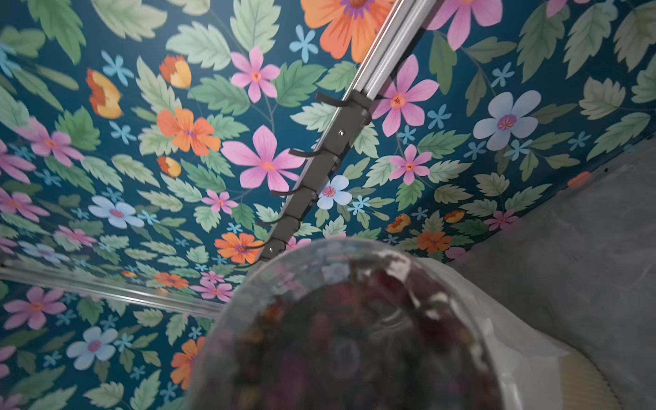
Judging by eye, the spot at x=113, y=69 is 29.4 cm from the camera.
Straight-line distance, the spot at x=396, y=206 to the spot at x=129, y=300: 77.0 cm.
For the spot at x=561, y=265 versus the spot at x=597, y=52, the deeper object is the spot at x=561, y=265.
From the viewpoint of this photo, the spot at x=129, y=300 is 64.2 cm away.
Measured point to point, the spot at x=597, y=52 and the spot at x=113, y=69 are 60.0 cm apart.
In this image, the depth of the spot at x=396, y=206 is roughly 45.0 cm.
The spot at x=436, y=347 lies at roughly 8.4 cm from the camera.
